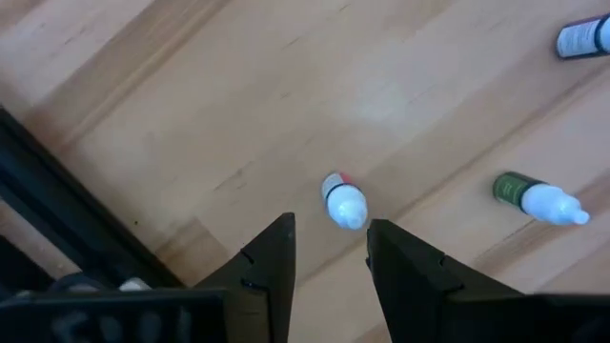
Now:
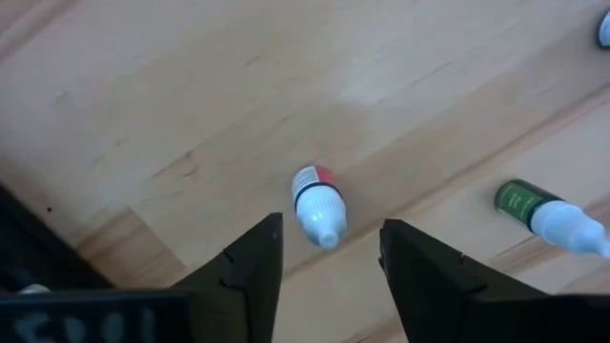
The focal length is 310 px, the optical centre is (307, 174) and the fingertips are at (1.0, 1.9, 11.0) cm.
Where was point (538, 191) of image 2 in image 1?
[526, 179]
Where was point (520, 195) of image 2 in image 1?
[512, 184]
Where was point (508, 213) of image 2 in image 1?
[505, 200]
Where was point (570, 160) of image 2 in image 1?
[554, 152]
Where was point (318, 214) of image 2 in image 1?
[344, 211]
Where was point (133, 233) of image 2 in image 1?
[198, 238]
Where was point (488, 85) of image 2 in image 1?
[472, 96]
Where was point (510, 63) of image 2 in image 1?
[487, 78]
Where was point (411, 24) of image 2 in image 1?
[404, 56]
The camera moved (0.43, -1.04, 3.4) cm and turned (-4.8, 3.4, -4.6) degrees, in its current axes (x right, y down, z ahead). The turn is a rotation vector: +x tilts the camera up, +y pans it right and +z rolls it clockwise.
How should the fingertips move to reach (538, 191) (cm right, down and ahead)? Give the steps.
Same point in image 1: (526, 179)
Lens distortion: small
Without the rotation = (526, 179) rotated by (4.8, -3.4, 4.6) degrees = (499, 170)
Disparity in x = 499 - 538 = -39 px
Pixels from centre = 499 - 307 = 192 px
Depth = (focal length × move right - pixels from centre × move ahead) / disparity = (310 × 0.43 - 192 × 3.4) / (-39) = (133.3 - 652.8) / (-39) = -519.5 / (-39) = 13.3 cm
Right of the camera = (x - centre x) × depth / focal length = (538 - 307) × 13.3 / 310 = 9.9 cm
Down from the camera = (y - centre y) × depth / focal length = (191 - 174) × 13.3 / 310 = 0.7 cm
Offset = (right, down, depth) - fingertips = (9.9, 0.7, 13.3) - (1.0, 1.9, 11.0) = (8.9, -1.2, 2.3) cm
Between the fingers? no
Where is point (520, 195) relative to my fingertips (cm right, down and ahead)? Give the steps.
Same point in image 1: (512, 184)
Lens distortion: small
Without the rotation = (512, 184) rotated by (4.8, -3.4, 4.6) degrees = (486, 173)
Disparity in x = 486 - 520 = -34 px
Pixels from centre = 486 - 307 = 179 px
Depth = (focal length × move right - pixels from centre × move ahead) / disparity = (310 × 0.43 - 179 × 3.4) / (-34) = (133.3 - 608.6) / (-34) = -475.3 / (-34) = 14.0 cm
Right of the camera ≈ 9.8 cm
Down from the camera ≈ 1.0 cm
Offset = (right, down, depth) - fingertips = (9.8, 1.0, 14.0) - (1.0, 1.9, 11.0) = (8.8, -0.9, 3.0) cm
Between the fingers? no
